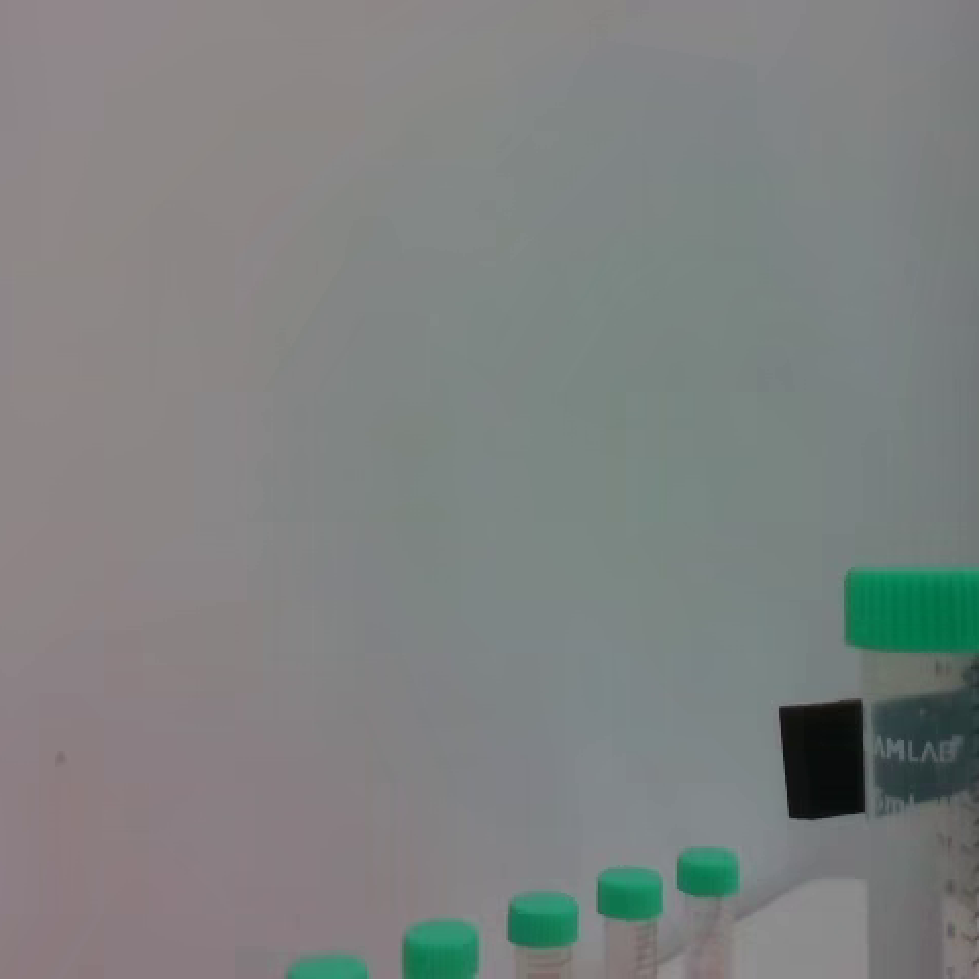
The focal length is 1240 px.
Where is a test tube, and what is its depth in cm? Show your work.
Pixel: (629, 896)
Edge pixels: (606, 922), (657, 922)
Apparent size = 657 - 606 = 51 px
True size ≈ 1.8 cm
Depth = focal length * true size / apparent size = 1240 * 1.8 / 51 = 43.8 cm
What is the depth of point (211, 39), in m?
0.461
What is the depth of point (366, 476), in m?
0.520
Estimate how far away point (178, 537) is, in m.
0.453
